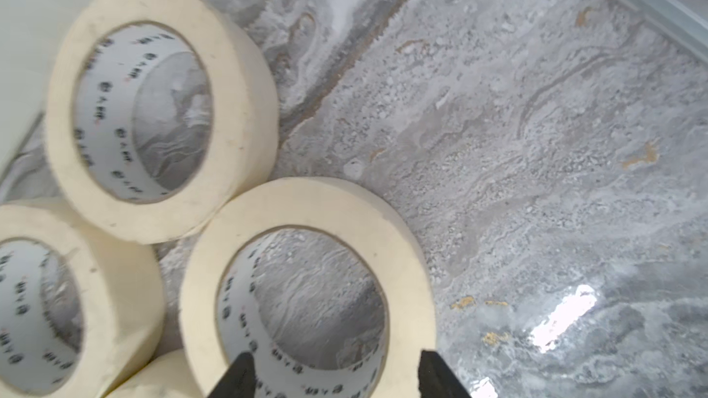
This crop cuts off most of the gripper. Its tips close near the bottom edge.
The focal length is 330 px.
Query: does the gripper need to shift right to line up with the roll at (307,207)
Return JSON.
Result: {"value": false}
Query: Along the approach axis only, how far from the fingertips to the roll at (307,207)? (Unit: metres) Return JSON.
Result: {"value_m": 0.057}
